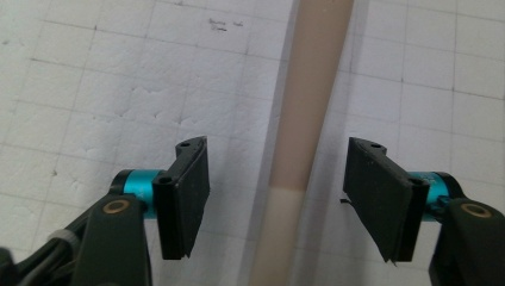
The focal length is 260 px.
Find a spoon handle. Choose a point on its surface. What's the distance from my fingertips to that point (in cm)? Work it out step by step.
Where the fingertips would meet: pixel (276, 157), depth: about 11.2 cm
Spoon handle: pixel (304, 119), depth: about 9.4 cm
Ahead = object depth - fingertip depth = 9.4 - 11.2 = -1.8 cm
Right of the fingertips: about 0.9 cm
Down from the fingertips: about -1.5 cm
Total distance = sqrt(ahead^2 + right^2 + down^2) = sqrt((-1.8)^2 + 0.9^2 + (-1.5)^2) = 2.5 cm
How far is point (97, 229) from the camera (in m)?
0.056
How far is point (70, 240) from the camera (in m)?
0.062
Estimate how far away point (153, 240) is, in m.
0.090
